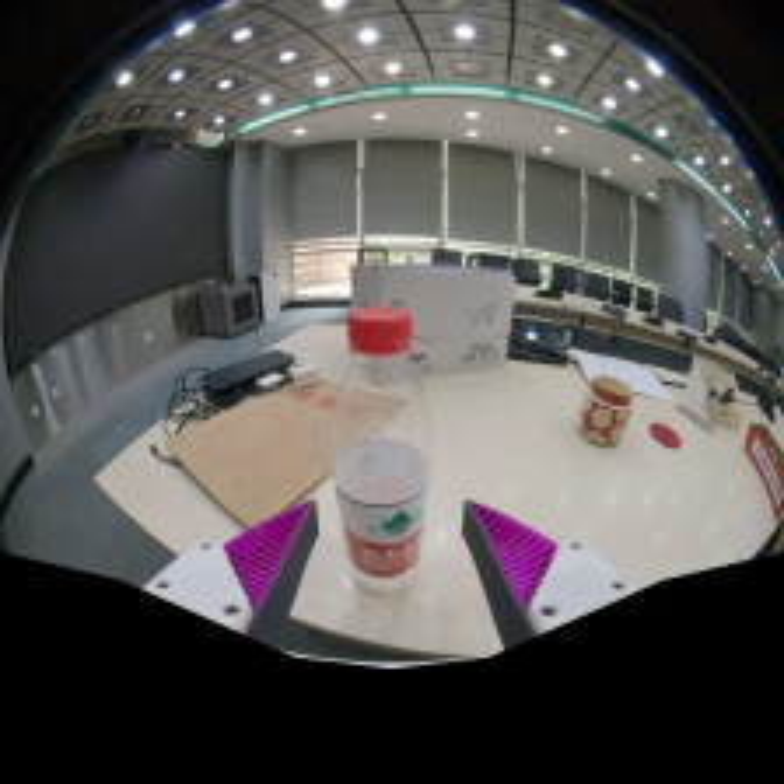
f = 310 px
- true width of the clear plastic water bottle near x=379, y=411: 52 millimetres
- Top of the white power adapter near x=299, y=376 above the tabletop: 36 millimetres
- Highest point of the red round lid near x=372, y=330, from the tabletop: 223 millimetres
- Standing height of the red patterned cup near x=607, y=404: 92 millimetres
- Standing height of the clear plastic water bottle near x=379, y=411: 222 millimetres
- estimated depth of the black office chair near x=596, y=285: 4244 millimetres
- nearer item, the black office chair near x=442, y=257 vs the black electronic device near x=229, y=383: the black electronic device
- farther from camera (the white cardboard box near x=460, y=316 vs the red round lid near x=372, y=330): the white cardboard box
